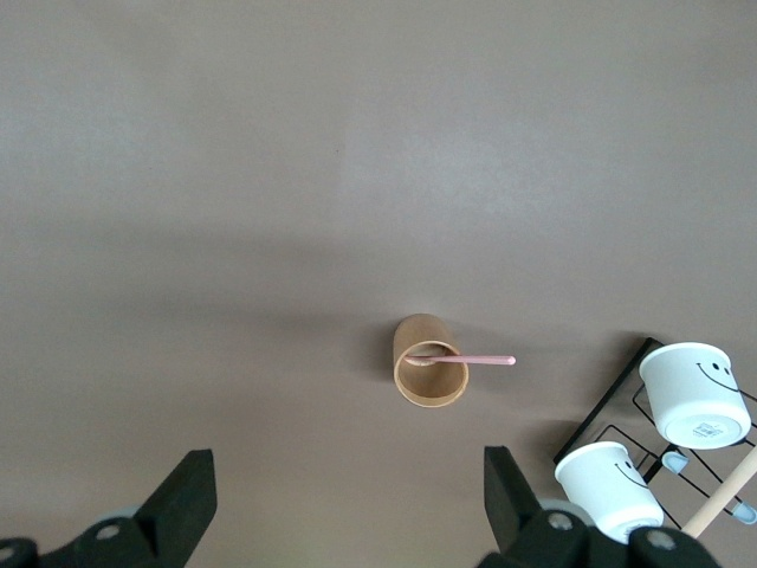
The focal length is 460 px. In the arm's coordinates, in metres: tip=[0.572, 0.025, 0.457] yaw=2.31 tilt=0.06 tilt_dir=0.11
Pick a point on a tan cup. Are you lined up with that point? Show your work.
Tan cup: at (429, 368)
Going straight down, the gripper lands at: (382, 273)
Error right in the image ≈ 0.059 m
Error up in the image ≈ -0.111 m
Image right, in the arm's axes = (cos(yaw), sin(yaw)) = (cos(2.31), sin(2.31)) = (-0.674, 0.739)
Image up, in the arm's axes = (-sin(yaw), cos(yaw)) = (-0.739, -0.674)
Move = error right × image right + error up × image up = 0.059 × (-0.674, 0.739) + (-0.111) × (-0.739, -0.674) = (0.042, 0.118) m
Target = tip + move = (0.572, 0.025) + (0.042, 0.118) = (0.614, 0.143) m
Length of the move = √(0.042² + 0.118²) = 0.125 m
Lined up (within 0.02 m)? 0.125 ≥ 0.02, so no
